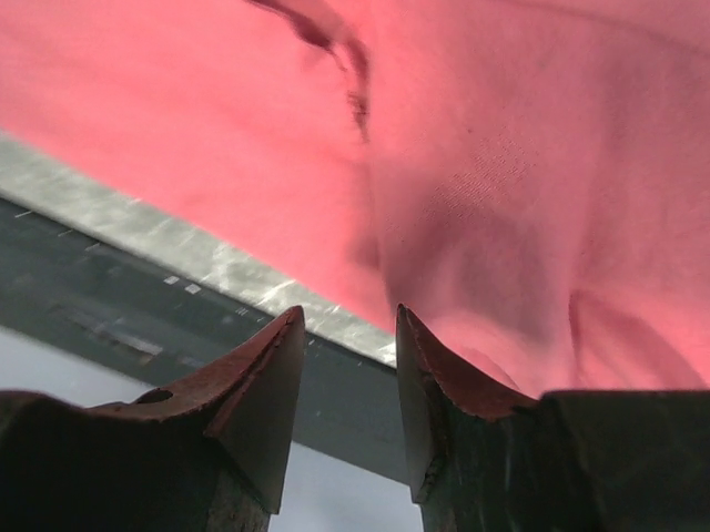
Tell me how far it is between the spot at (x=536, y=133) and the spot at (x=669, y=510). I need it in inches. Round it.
Approx. 5in.
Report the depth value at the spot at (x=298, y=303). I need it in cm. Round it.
Approx. 21cm.
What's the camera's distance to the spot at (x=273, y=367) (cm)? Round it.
Approx. 10cm.
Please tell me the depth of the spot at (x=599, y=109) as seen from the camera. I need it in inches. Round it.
Approx. 5in.
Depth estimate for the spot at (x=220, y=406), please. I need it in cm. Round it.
Approx. 7cm.
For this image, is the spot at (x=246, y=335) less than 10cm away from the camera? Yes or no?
No.
